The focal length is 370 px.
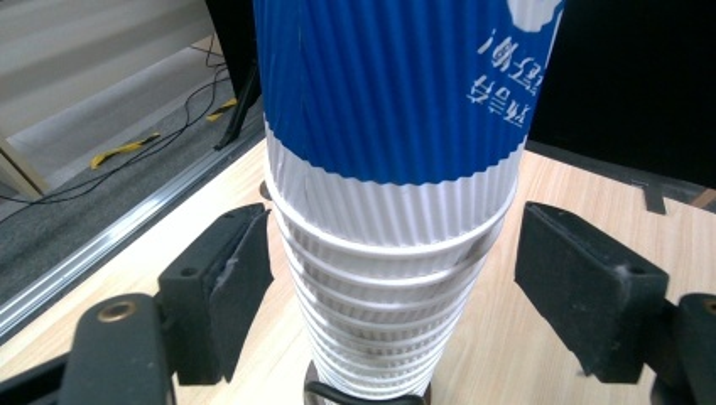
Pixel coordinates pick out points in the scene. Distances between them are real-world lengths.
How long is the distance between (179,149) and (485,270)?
4.937ft

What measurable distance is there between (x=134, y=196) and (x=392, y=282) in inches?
60.75

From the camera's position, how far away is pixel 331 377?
18.4 cm

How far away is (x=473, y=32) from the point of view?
2.51 inches

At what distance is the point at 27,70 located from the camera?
47.47 inches

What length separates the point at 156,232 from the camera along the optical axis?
1.419ft

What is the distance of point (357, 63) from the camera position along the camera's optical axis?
56mm

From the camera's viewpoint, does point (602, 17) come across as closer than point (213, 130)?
Yes

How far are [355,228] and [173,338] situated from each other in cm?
4.0

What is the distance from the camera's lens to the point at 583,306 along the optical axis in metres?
0.072

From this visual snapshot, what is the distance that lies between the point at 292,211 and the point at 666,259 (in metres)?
0.488

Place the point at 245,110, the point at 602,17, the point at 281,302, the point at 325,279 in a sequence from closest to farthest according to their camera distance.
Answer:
the point at 325,279, the point at 281,302, the point at 602,17, the point at 245,110

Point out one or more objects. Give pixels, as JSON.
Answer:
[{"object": "white ribbed rims", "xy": [384, 321]}]

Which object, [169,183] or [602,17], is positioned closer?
[602,17]

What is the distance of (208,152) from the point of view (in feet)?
5.124

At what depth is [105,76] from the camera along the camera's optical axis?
1.434 m

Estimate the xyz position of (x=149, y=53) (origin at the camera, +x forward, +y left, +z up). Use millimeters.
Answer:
(1560, 897, 644)

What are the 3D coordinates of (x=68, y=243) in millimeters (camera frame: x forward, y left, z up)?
(1220, 974, -137)
